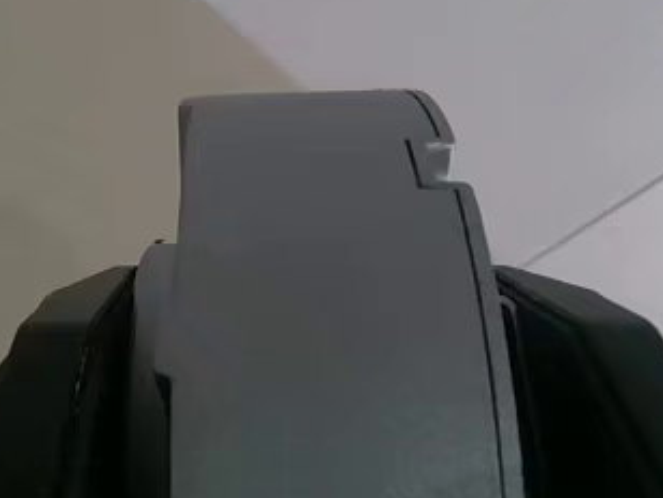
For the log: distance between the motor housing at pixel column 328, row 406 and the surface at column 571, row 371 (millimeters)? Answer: ~22 mm
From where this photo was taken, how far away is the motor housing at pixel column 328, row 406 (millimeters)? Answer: The depth is 70 mm.
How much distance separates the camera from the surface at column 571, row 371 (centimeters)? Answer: Approximately 7.5 cm.
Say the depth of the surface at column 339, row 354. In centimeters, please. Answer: Close to 7.2 cm.
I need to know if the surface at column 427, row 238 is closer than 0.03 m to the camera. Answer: No.
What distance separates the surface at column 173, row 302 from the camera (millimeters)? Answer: Its depth is about 73 mm.
